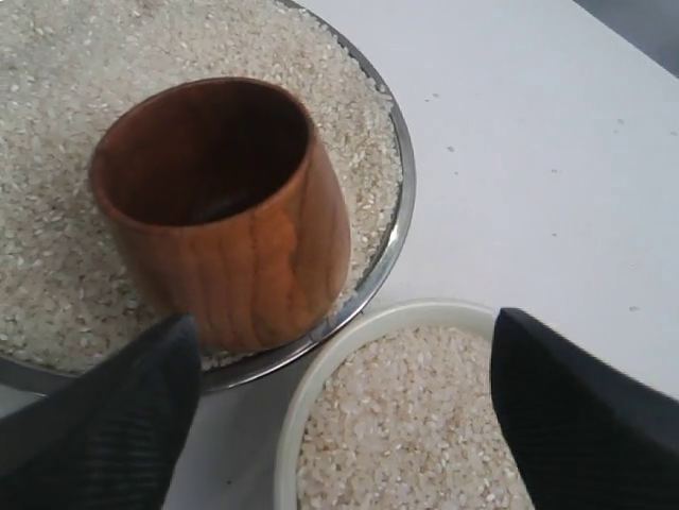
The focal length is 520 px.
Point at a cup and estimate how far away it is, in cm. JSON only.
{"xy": [234, 224], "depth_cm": 13.3}
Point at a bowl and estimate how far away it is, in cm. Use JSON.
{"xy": [350, 340], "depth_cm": 18.9}
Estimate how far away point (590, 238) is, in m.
0.303
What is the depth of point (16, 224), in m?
0.209
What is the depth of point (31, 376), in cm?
17.7
